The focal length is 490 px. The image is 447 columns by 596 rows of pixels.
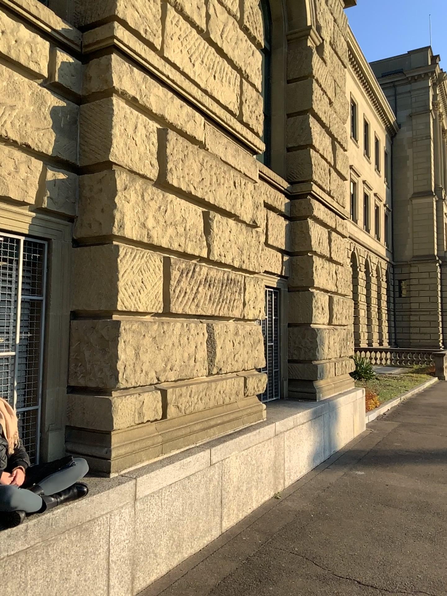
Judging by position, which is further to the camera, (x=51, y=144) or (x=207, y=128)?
(x=207, y=128)

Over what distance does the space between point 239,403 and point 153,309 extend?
1616 mm

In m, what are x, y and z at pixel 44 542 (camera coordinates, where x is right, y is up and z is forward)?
(-0.90, -1.26, 2.49)

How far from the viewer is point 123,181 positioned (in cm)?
337

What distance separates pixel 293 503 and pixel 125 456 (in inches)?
85.9

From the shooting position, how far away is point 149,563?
10.6ft

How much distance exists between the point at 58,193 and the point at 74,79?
0.88m

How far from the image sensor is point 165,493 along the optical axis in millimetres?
3400

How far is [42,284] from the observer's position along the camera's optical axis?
3.28 meters

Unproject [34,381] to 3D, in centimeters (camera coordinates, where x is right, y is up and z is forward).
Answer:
(-122, -59, 322)

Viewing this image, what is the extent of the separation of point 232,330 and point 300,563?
6.54 feet

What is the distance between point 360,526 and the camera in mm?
4191

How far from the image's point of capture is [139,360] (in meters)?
3.40

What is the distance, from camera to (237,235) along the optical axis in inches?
196

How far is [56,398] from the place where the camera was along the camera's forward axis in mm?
3316

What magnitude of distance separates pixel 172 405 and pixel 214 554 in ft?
3.72

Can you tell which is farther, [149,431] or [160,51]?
[160,51]

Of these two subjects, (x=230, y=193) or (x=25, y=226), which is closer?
(x=25, y=226)

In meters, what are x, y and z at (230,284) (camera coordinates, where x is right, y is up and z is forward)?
(0.08, 0.07, 4.72)

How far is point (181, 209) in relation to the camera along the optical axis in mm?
4031

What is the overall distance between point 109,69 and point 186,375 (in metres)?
2.32

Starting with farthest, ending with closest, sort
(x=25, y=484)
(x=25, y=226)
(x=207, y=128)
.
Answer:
(x=207, y=128)
(x=25, y=226)
(x=25, y=484)

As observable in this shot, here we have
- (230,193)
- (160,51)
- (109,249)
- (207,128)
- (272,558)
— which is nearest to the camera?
(109,249)
